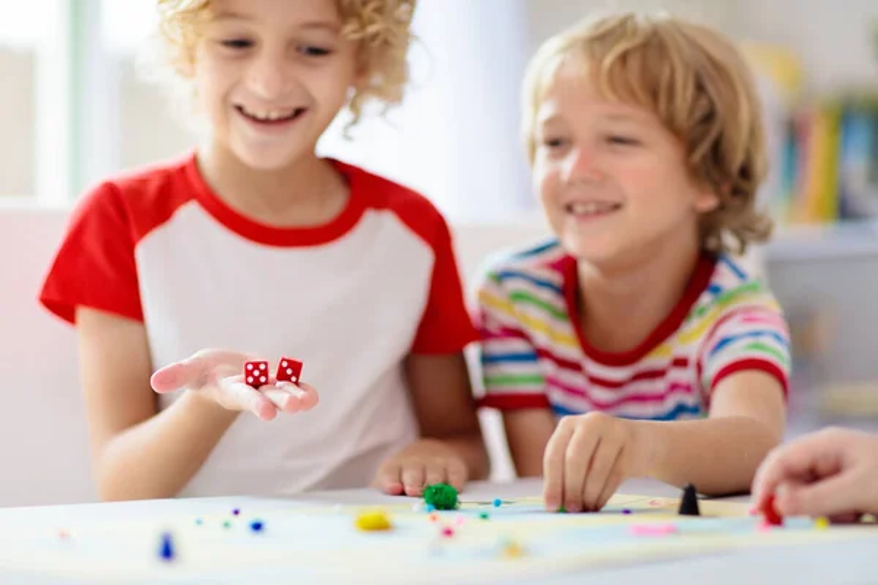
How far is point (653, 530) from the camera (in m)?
1.023
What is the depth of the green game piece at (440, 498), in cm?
111.9
